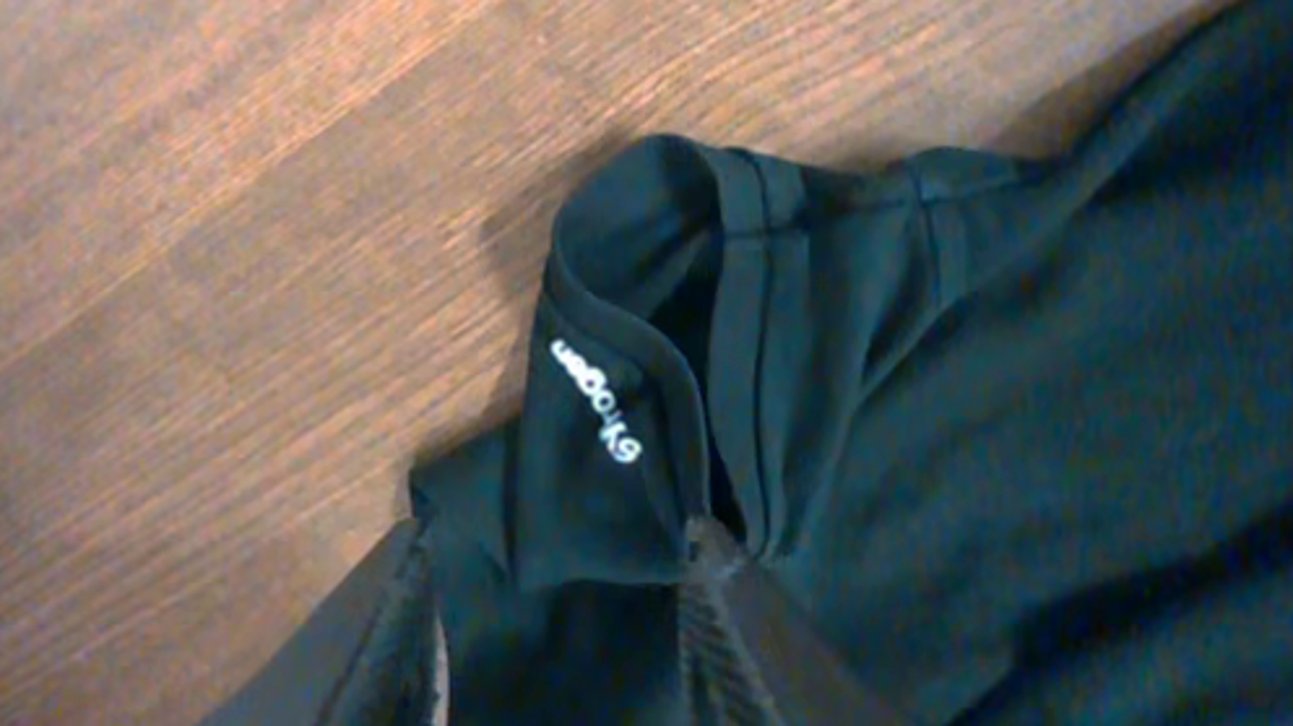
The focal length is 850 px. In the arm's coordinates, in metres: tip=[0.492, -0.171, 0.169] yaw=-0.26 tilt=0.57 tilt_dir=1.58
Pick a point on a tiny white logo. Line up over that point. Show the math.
Tiny white logo: at (589, 376)
Where the gripper would land: (649, 421)
Gap right in the picture ≈ -0.018 m
Gap up in the picture ≈ 0.013 m
Picture right, in the arm's axes = (cos(yaw), sin(yaw)) = (cos(-0.26), sin(-0.26)) = (0.966, -0.257)
Picture up, in the arm's axes = (-sin(yaw), cos(yaw)) = (0.257, 0.966)
Move = gap right × picture right + gap up × picture up = -0.018 × (0.966, -0.257) + 0.013 × (0.257, 0.966) = (-0.014, 0.017) m
New position = tip + move = (0.492, -0.171) + (-0.014, 0.017) = (0.478, -0.154) m
Distance to move = √((-0.014)² + 0.017²) = 0.022 m
Lined up to begin with (within 0.02 m)? 0.022 ≥ 0.02, so no
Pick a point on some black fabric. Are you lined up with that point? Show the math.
Black fabric: at (997, 376)
Where the gripper would land: (649, 421)
Gap right in the picture ≈ 0.104 m
Gap up in the picture ≈ 0.014 m
Picture right, in the arm's axes = (cos(yaw), sin(yaw)) = (cos(-0.26), sin(-0.26)) = (0.966, -0.257)
Picture up, in the arm's axes = (-sin(yaw), cos(yaw)) = (0.257, 0.966)
Move = gap right × picture right + gap up × picture up = 0.104 × (0.966, -0.257) + 0.014 × (0.257, 0.966) = (0.104, -0.013) m
New position = tip + move = (0.492, -0.171) + (0.104, -0.013) = (0.596, -0.184) m
Distance to move = √(0.104² + (-0.013)²) = 0.105 m
Lined up (within 0.02 m)? 0.105 ≥ 0.02, so no
